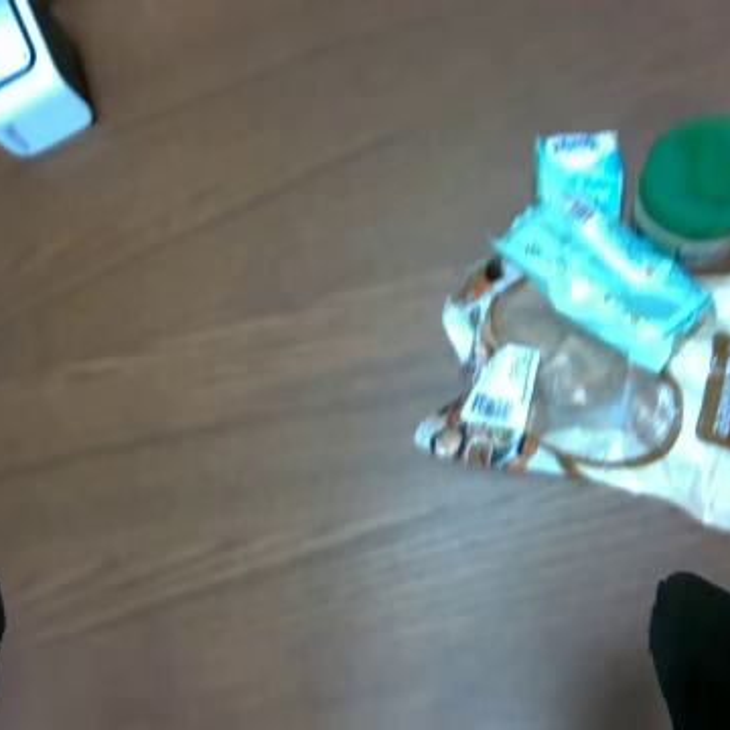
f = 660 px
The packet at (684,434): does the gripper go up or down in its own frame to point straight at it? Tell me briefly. Shift down.
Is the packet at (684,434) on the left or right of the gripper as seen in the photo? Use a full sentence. With the gripper as reference, the packet at (684,434) sits to the right.
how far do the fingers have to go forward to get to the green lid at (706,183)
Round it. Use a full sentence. Along the gripper's pointing direction, the green lid at (706,183) lies ahead of the fingertips by 29 centimeters.
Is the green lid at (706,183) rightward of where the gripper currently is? yes
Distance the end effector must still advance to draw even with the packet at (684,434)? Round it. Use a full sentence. To be level with the packet at (684,434), the gripper must still advance 26 centimeters.
